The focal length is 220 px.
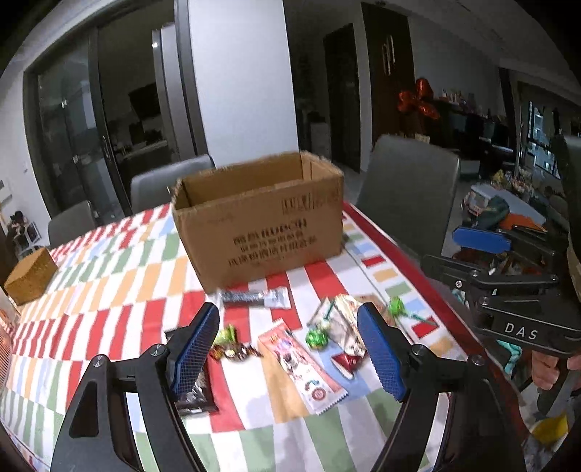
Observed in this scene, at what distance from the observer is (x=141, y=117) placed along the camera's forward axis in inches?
99.30

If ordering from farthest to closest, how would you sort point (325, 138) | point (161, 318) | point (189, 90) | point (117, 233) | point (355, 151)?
1. point (325, 138)
2. point (355, 151)
3. point (189, 90)
4. point (117, 233)
5. point (161, 318)

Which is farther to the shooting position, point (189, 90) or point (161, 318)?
point (189, 90)

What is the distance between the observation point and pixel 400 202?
71.2 cm

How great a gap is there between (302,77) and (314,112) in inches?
29.37

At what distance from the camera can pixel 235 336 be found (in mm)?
267

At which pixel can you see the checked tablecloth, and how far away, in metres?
(120, 276), 0.385 metres

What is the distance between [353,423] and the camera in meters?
0.166

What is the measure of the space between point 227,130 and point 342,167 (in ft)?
7.222

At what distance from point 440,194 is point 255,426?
729 millimetres

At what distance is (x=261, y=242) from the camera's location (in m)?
0.303

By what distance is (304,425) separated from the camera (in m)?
0.171

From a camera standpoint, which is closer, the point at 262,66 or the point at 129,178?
the point at 262,66

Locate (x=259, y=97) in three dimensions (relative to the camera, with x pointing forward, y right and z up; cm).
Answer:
(114.5, -17.4, 92.4)

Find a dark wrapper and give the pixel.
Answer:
(194, 395)

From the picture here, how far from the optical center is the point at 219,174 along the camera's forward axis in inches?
14.31

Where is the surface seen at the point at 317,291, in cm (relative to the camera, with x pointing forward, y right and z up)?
(31.9, 4.3, -6.5)

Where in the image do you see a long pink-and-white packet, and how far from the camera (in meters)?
[301,368], 0.218 meters

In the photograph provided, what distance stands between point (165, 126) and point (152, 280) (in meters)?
1.467

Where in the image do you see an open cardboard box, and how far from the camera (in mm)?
(259,225), 285 mm

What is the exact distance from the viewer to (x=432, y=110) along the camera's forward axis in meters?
1.740

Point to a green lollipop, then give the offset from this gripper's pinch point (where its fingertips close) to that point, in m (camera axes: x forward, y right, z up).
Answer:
(316,338), offset (0.106, 0.033, -0.069)
